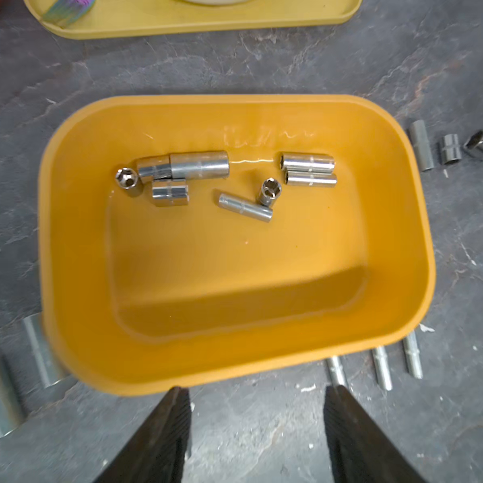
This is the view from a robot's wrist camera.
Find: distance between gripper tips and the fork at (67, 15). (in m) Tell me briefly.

0.305 m, roughly.

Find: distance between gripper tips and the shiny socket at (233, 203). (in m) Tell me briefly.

0.154 m, roughly.

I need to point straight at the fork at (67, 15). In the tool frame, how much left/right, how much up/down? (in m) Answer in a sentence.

Go 0.157 m left and 0.146 m up.

